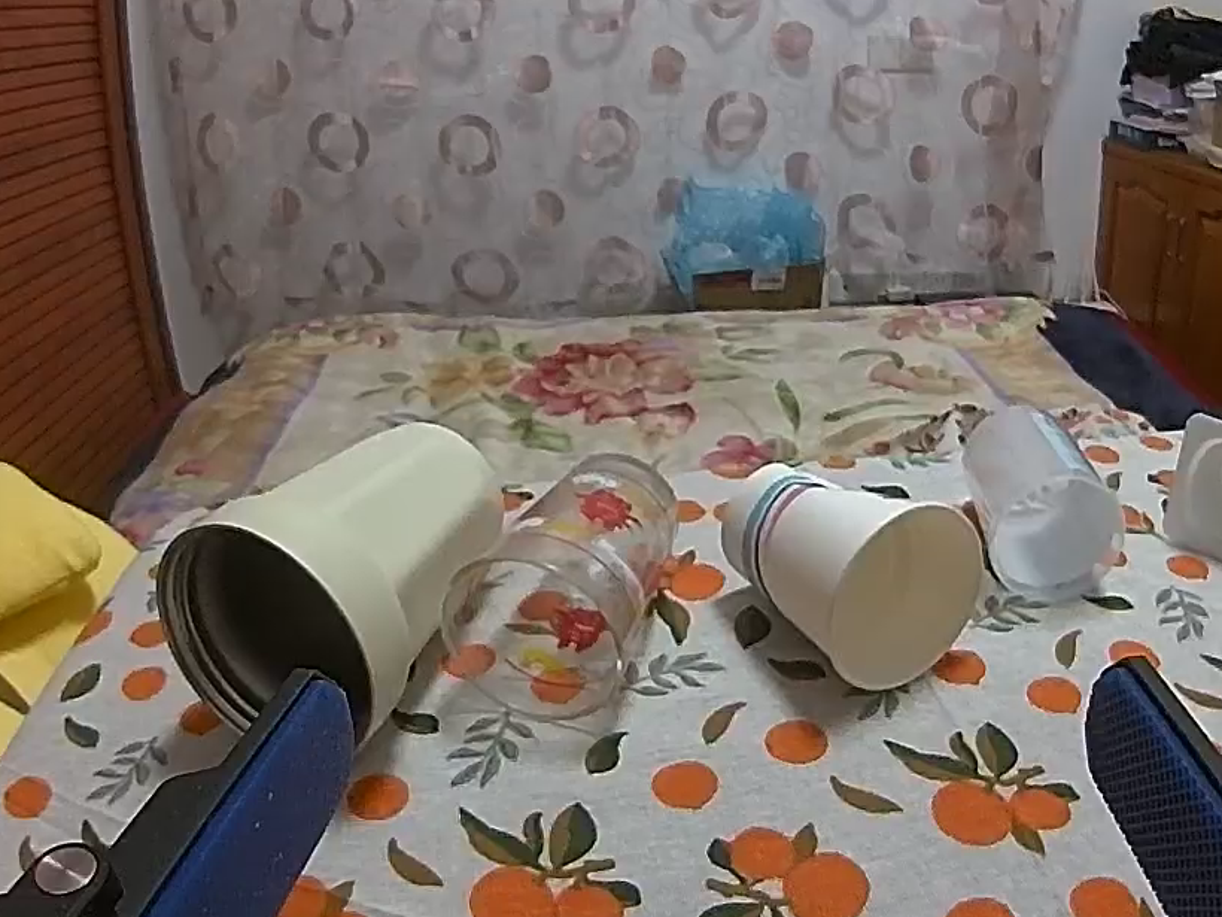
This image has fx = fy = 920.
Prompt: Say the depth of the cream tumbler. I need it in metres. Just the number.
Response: 0.26

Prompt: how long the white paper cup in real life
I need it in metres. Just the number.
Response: 0.10

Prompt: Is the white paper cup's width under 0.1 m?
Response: yes

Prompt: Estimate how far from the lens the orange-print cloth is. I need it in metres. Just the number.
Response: 0.24

